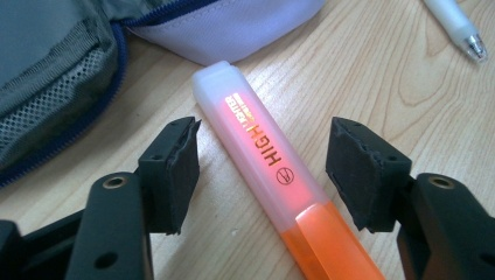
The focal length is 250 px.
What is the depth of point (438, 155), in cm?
12.5
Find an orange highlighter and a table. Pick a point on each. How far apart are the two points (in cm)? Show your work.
Orange highlighter: pixel (274, 187), depth ≈ 9.9 cm
Table: pixel (385, 88), depth ≈ 13.9 cm
Difference in the image plane ≈ 8.1 cm
Depth difference = 13.9 - 9.9 = 4.0 cm
Total distance = √(difference in the image plane² + depth difference²) = √(8.1² + 4.0²) = 9.0 cm
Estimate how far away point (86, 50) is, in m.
0.10
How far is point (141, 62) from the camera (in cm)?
13.7
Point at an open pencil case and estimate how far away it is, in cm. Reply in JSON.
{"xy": [53, 75], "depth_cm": 9.8}
